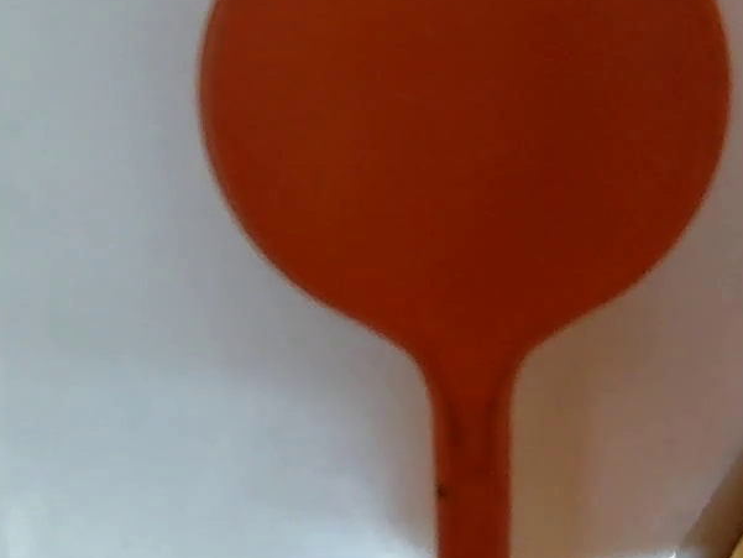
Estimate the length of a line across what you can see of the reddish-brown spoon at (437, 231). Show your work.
Real size ≈ 3.6 cm
Edge pixels: (203, 127), (602, 304)
Size in the image = √((602 − 203)² + (304 − 127)²) = 436 px
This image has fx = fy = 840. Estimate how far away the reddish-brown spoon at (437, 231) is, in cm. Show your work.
Distance from the camera = focal length × real size ÷ size in the image = 840 × 3.6 ÷ 436 = 6.9 cm
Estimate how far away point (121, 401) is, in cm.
10.0
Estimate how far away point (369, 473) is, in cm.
10.0
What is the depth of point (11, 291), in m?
0.097
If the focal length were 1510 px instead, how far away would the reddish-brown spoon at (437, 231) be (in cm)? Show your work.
Distance from the camera = focal length × real size ÷ size in the image = 1510 × 3.6 ÷ 436 = 12.5 cm
